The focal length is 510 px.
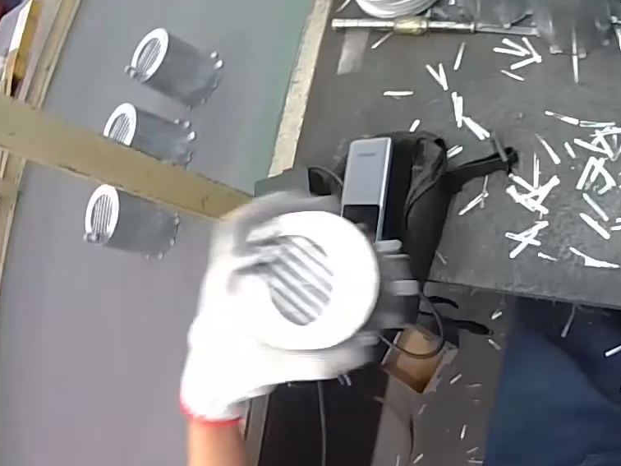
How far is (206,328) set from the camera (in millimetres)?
356

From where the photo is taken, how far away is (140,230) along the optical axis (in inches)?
27.60

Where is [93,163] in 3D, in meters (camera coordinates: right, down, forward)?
(-0.196, -0.061, 0.422)

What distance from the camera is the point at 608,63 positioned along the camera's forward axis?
17.64 inches

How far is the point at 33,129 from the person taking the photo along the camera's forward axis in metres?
0.355

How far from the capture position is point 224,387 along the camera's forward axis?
0.355 metres

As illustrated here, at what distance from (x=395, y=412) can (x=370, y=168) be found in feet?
3.110

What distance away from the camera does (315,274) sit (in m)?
0.321

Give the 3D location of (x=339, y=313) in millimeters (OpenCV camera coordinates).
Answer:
(17, 50, 311)

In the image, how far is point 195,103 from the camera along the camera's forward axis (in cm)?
78.0

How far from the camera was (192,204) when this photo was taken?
20.54 inches

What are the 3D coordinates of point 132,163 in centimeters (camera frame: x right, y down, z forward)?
(-16.7, -6.4, 45.0)

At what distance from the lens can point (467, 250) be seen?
1.632ft
